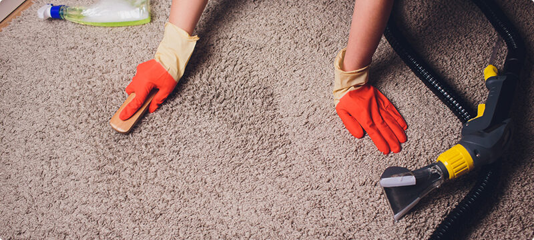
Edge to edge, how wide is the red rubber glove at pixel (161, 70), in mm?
About 90 mm.
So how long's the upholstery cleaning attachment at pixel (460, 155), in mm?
357 mm or so.
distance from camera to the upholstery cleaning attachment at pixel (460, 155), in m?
0.731 m, roughly.
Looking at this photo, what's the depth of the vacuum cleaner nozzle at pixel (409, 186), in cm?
Close to 75.8 cm.
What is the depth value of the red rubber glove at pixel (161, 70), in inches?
Roughly 35.1 in.
